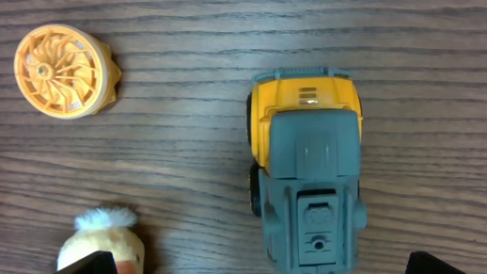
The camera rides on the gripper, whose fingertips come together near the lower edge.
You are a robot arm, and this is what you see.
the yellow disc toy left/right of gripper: Left.
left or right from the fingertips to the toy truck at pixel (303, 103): Right.
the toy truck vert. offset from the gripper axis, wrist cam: Up by 34 millimetres.
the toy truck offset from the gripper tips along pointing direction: 72 millimetres.
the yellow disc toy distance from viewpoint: 170 millimetres.
